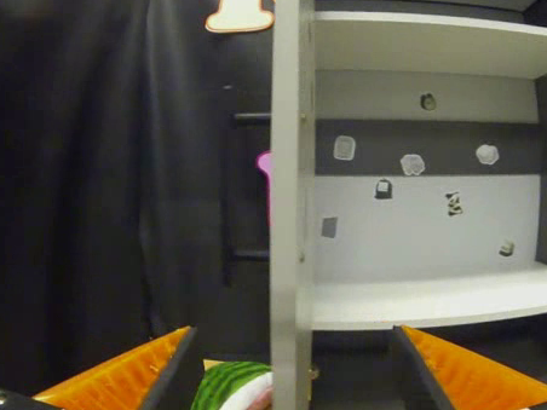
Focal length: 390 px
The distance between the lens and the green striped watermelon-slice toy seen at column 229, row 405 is 25.5 inches.
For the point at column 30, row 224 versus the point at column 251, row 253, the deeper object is the point at column 251, row 253.
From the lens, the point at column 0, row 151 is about 18.3 inches away.
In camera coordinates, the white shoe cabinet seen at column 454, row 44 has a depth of 19.1 inches.
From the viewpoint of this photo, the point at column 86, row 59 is 25.8 inches away.
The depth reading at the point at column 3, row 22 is 15.9 inches.
